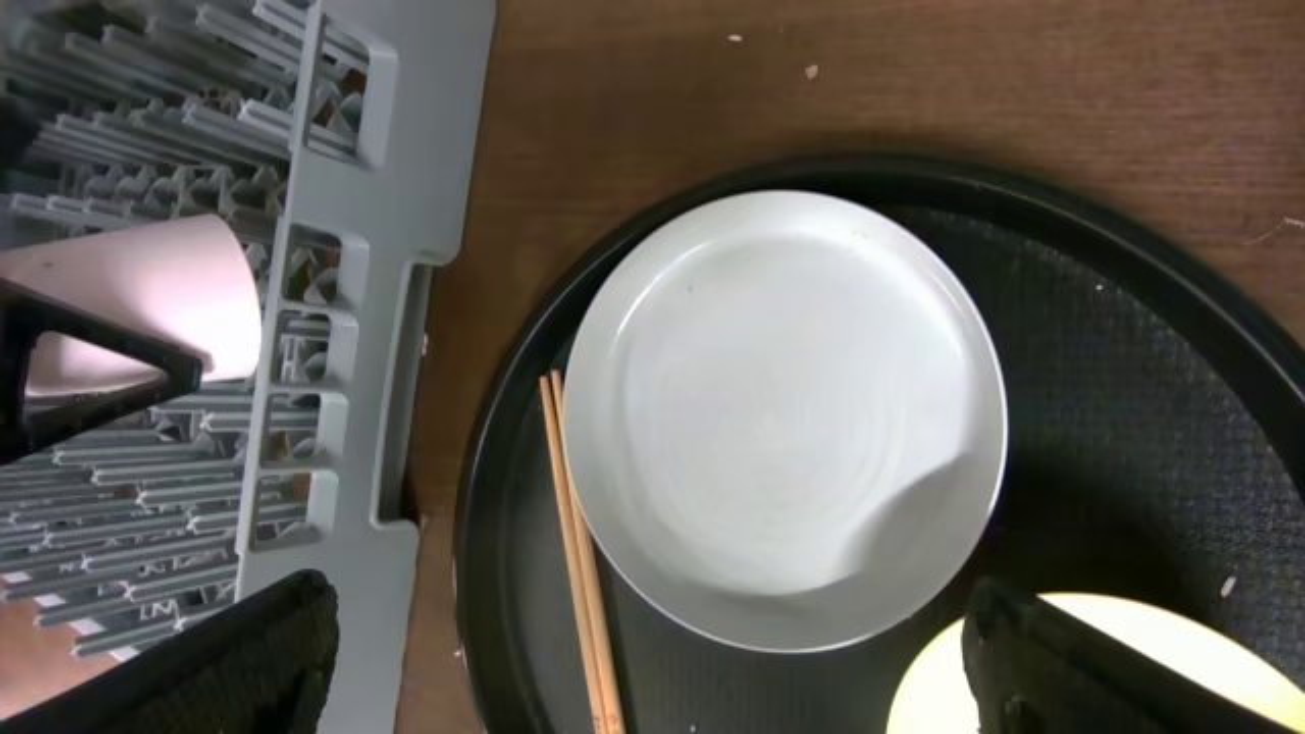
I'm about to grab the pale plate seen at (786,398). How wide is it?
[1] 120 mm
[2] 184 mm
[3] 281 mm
[2] 184 mm
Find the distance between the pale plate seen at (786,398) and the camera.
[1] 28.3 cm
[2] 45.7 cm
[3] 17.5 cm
[1] 28.3 cm
